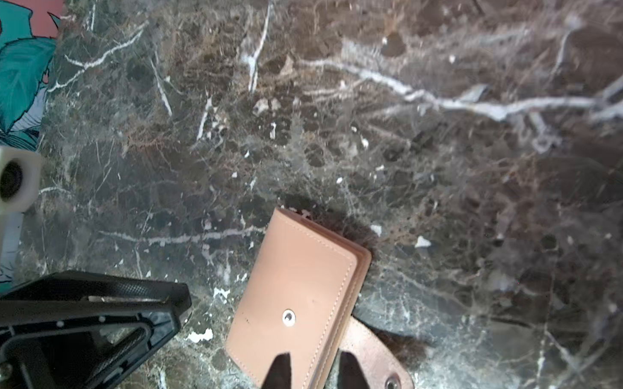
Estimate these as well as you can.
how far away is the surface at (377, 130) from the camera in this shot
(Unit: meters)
0.191
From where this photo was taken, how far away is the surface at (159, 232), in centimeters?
29.5
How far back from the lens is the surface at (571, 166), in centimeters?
13.9
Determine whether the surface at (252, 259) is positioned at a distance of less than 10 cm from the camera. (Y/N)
N.
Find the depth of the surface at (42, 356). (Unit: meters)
0.130
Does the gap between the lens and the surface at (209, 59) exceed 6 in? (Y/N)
Y.
